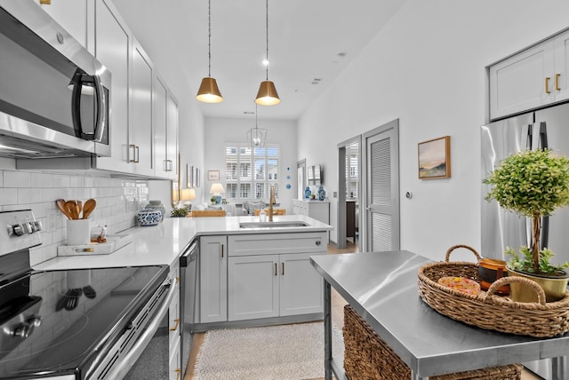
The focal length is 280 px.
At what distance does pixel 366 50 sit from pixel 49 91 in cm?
449

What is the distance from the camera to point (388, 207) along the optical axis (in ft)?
12.7

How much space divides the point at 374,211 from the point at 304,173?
14.1ft

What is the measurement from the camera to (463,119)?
2.57m

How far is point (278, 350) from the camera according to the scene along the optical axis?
223 centimetres

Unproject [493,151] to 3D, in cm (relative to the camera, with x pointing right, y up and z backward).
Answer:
(162, 30, -220)

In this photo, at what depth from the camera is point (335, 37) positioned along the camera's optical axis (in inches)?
167

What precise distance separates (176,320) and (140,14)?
3.02 m

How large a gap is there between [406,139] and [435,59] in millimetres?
895

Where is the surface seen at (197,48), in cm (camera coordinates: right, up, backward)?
(-140, 229, -459)

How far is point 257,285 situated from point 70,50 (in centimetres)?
209

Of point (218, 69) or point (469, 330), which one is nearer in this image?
point (469, 330)

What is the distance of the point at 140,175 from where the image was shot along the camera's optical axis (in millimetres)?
2002

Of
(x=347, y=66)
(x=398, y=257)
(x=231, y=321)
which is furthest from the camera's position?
(x=347, y=66)

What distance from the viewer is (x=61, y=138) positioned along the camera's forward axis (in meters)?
0.96

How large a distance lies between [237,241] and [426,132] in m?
2.30

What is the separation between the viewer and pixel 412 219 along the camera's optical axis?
3303mm

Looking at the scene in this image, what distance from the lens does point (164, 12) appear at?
3.60 m

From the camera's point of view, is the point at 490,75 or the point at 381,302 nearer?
the point at 381,302

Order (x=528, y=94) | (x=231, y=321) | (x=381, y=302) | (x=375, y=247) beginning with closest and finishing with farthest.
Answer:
(x=381, y=302)
(x=528, y=94)
(x=231, y=321)
(x=375, y=247)

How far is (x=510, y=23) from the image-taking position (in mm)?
2139

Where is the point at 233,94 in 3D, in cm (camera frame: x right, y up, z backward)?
(-123, 230, -686)

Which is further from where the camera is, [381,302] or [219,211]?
[219,211]
